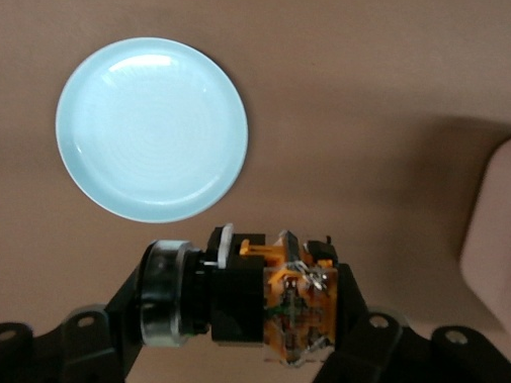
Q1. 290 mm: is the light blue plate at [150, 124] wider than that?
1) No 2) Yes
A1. 1)

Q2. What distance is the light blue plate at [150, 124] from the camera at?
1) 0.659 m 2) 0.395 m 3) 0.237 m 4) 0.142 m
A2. 2)

